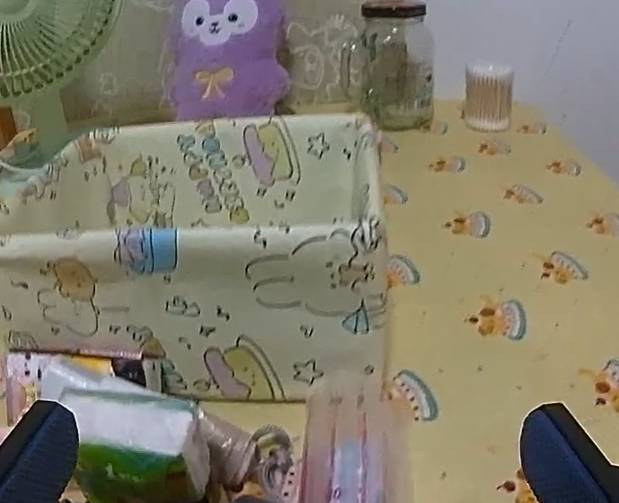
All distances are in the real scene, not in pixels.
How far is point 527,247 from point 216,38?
402mm

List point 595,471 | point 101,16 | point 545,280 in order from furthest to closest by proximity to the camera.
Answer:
point 101,16 → point 545,280 → point 595,471

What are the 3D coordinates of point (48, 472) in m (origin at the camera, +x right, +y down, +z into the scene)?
(-0.051, 0.043, 0.093)

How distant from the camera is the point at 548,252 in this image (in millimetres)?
368

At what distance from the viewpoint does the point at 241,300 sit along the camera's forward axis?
232mm

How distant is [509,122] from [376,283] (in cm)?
47.5

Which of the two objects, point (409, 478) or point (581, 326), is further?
point (581, 326)

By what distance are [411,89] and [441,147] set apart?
83 mm

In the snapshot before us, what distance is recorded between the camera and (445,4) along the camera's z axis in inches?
25.23

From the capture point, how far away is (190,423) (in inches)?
6.67

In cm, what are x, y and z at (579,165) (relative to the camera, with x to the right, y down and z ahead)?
(26.9, -8.5, 50.1)

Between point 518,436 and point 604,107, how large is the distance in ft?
2.087

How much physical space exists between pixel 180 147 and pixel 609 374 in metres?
0.294

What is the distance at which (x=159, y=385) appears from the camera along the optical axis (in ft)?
0.796

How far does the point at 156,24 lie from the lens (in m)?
0.658

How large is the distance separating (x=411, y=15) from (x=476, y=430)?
451 millimetres

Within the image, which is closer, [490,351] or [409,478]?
[409,478]

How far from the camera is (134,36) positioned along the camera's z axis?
0.665 meters

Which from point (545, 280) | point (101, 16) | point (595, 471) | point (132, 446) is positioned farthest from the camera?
point (101, 16)

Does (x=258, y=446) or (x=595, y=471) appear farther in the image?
(x=258, y=446)

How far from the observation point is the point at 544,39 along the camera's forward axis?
2.150ft

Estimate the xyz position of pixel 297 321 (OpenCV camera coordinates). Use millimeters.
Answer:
(-5, 30, 236)

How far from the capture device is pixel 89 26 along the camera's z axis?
451 mm
